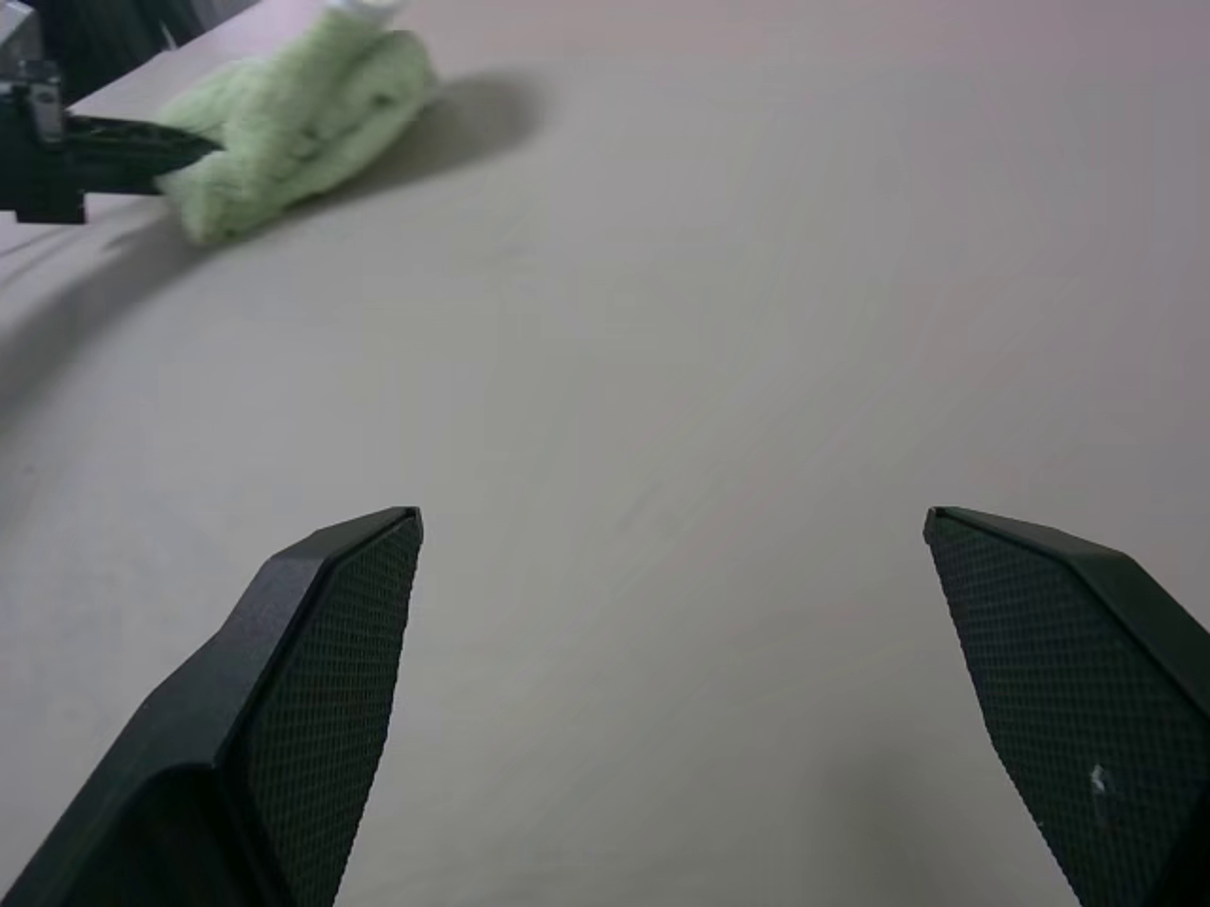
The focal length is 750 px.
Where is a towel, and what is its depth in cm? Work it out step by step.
Position in the image: (301, 118)
Edges: (165, 196), (423, 41)
Size in pixels = √((423 - 165)² + (196 - 41)²) = 301 px
Physical size ≈ 14.1 cm
Depth = focal length · physical size / size in pixels = 750 · 14.1 / 301 = 35.1 cm
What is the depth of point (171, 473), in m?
0.246
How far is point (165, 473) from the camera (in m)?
0.246
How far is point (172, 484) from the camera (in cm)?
24.2
